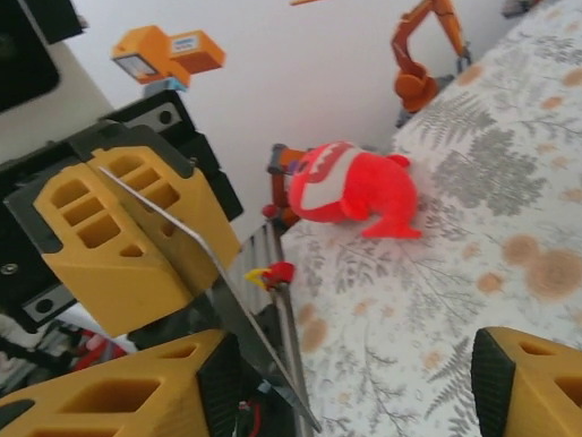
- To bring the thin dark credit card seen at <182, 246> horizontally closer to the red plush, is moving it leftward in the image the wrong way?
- Yes.
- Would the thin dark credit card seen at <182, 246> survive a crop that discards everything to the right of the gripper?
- Yes.
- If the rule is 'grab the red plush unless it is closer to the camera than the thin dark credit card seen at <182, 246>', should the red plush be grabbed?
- Yes.
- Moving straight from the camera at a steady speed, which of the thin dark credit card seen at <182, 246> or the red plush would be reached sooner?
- The thin dark credit card.
